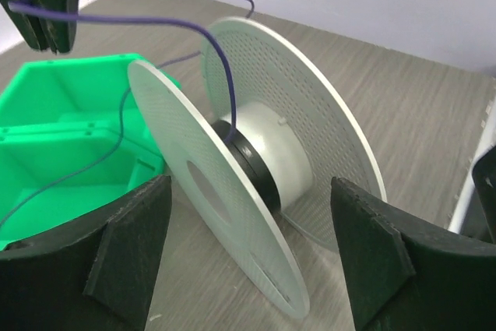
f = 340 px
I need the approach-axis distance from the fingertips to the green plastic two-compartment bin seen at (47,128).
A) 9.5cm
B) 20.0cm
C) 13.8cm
C

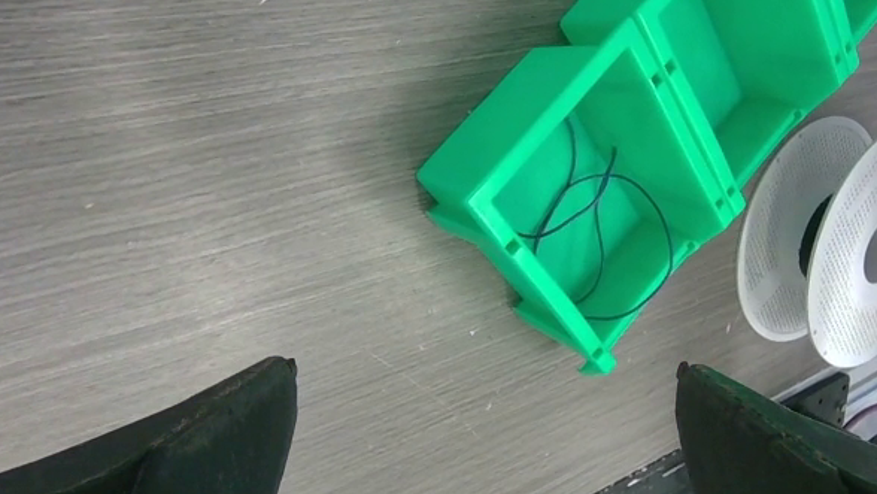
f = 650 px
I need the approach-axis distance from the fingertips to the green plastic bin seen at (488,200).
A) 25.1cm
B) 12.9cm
B

